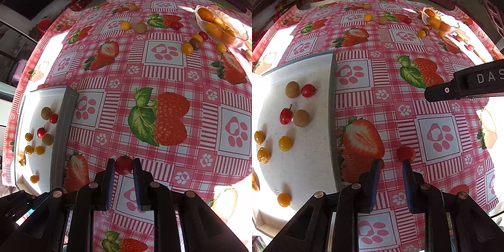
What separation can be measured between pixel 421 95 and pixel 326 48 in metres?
0.218

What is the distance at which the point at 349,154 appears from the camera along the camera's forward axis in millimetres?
156

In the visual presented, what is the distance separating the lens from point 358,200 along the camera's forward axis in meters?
0.067

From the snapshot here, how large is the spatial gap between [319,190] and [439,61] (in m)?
0.320

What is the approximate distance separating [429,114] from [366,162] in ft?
0.381

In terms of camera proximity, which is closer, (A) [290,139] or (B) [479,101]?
(A) [290,139]

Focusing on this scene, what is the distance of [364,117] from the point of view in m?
0.171

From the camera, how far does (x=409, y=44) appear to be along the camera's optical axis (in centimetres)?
22.4

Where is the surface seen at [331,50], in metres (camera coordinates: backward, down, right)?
(-0.162, -0.122, -0.078)

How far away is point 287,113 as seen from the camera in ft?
0.475

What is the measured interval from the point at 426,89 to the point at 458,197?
11.9 cm

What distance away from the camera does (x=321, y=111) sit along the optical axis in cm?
16.6

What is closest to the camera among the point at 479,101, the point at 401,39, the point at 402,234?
the point at 402,234

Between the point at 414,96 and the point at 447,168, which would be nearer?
the point at 447,168

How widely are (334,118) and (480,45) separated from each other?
0.546 metres

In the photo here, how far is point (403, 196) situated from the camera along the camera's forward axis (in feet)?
0.470

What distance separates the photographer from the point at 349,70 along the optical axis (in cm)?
19.3

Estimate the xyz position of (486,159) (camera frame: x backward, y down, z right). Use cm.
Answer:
(-16.1, 6.3, 20.5)

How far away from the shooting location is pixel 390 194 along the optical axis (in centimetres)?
14.4

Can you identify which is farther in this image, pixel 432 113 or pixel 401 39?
pixel 401 39

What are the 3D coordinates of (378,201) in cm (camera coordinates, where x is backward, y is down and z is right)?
(-14.0, 9.9, -0.2)

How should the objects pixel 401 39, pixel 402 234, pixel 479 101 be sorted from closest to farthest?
pixel 402 234
pixel 479 101
pixel 401 39

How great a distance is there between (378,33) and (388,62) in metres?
0.110
